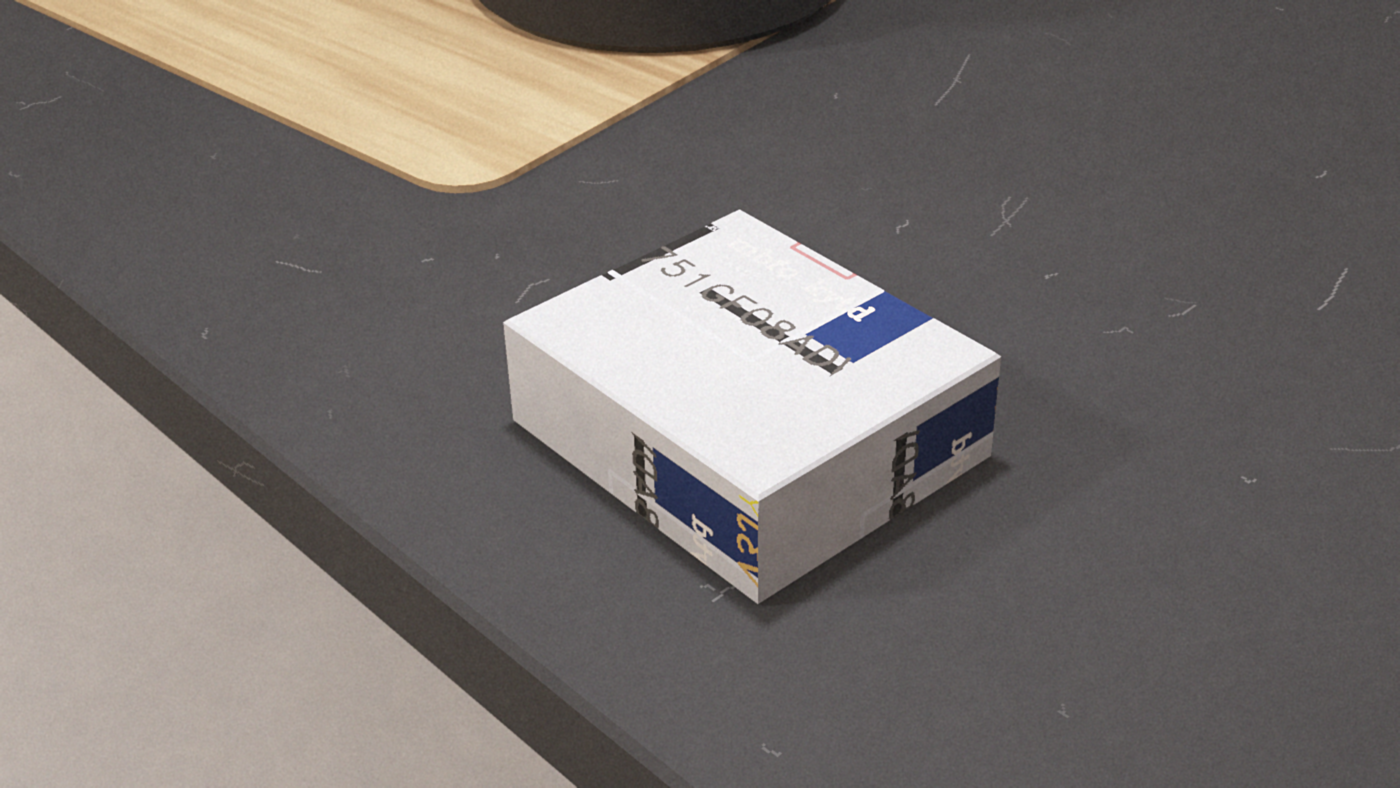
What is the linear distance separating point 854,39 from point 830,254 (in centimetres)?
12.9

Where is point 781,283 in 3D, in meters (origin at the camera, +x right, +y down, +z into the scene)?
(0.018, -0.025, 0.398)

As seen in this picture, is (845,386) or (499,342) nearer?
(845,386)

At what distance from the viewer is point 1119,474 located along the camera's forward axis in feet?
1.270

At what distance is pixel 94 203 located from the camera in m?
0.489

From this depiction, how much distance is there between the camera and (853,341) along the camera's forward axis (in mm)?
380

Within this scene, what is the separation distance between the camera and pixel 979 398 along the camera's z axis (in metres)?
0.377

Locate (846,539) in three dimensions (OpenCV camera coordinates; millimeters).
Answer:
(30, 30, 367)

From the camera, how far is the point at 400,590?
14.79 inches

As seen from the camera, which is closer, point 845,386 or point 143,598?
point 845,386

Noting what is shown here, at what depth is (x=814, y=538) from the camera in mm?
358

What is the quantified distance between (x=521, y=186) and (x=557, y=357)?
127 millimetres

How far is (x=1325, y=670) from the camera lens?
33.9 centimetres

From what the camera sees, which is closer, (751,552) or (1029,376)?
(751,552)

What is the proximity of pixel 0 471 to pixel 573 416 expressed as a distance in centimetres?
114.8

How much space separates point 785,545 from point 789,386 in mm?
35

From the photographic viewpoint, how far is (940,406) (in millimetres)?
368

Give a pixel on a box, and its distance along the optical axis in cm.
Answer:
[752, 398], 36.4 cm
